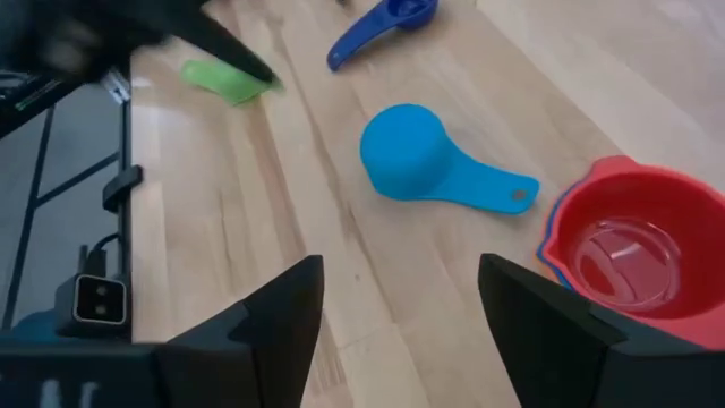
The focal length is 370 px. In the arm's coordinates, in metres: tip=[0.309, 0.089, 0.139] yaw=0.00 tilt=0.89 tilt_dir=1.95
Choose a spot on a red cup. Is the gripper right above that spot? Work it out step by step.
Red cup: pixel (632, 247)
Where the gripper would land: (475, 327)
Error right in the picture ≈ 0.093 m
Error up in the picture ≈ 0.037 m
Picture right, in the arm's axes = (cos(yaw), sin(yaw)) = (cos(0.00), sin(0.00)) = (1.000, 0.000)
Picture up, in the arm's axes = (-sin(yaw), cos(yaw)) = (0.000, 1.000)
Move = error right × picture right + error up × picture up = 0.093 × (1.000, 0.000) + 0.037 × (0.000, 1.000) = (0.093, 0.037) m
Goal = tip + move = (0.309, 0.089) + (0.093, 0.037) = (0.402, 0.126) m
Distance to move = √(0.093² + 0.037²) = 0.100 m
Lined up (within 0.02 m)? 0.100 ≥ 0.02, so no
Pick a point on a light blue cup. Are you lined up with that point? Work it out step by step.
Light blue cup: pixel (419, 168)
Where the gripper would land: (475, 327)
Error right in the picture ≈ -0.021 m
Error up in the picture ≈ 0.104 m
Picture right, in the arm's axes = (cos(yaw), sin(yaw)) = (cos(0.00), sin(0.00)) = (1.000, 0.000)
Picture up, in the arm's axes = (-sin(yaw), cos(yaw)) = (0.000, 1.000)
Move = error right × picture right + error up × picture up = -0.021 × (1.000, 0.000) + 0.104 × (0.000, 1.000) = (-0.021, 0.104) m
Goal = tip + move = (0.309, 0.089) + (-0.021, 0.104) = (0.288, 0.193) m
Distance to move = √((-0.021)² + 0.104²) = 0.106 m
Lined up (within 0.02 m)? 0.106 ≥ 0.02, so no
